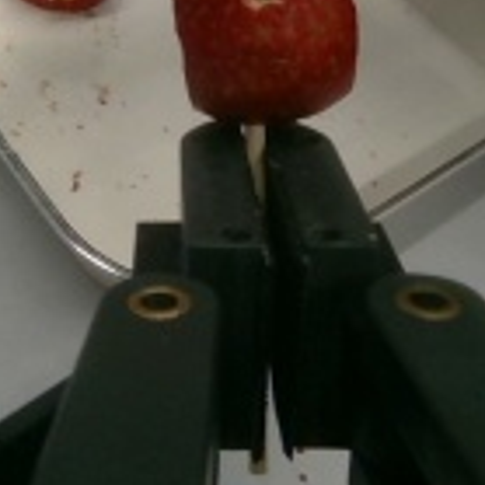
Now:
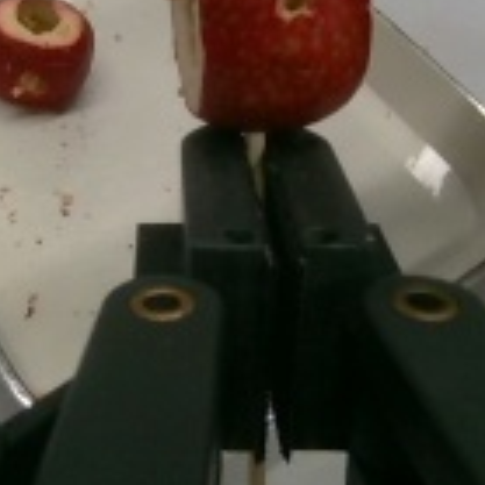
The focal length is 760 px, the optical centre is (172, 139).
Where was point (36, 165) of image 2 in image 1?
[73, 62]
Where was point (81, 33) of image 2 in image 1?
out of view
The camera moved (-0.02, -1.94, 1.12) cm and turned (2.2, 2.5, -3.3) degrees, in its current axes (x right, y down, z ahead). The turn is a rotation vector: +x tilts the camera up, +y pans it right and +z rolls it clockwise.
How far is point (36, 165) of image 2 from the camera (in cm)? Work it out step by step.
In image 1: (73, 62)
Lens distortion: small
With the camera's turn undone = (73, 62) rotated by (-2.2, -2.5, 3.3) degrees = (43, 84)
Shift in y = 84 − 165 = -81 px
Pixels from centre = 84 − 139 = -55 px
Depth = (focal length × move down − pixels from centre × move ahead) ÷ shift = (760 × (-1.94) − (-55) × 1.12) ÷ (-81) = (-1474.4 − (-61.6)) ÷ (-81) = -1412.8 ÷ (-81) = 17.4 cm
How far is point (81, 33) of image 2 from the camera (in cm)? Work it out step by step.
In image 1: out of view, so can't triangulate
Estimated depth ≈ 18.2 cm
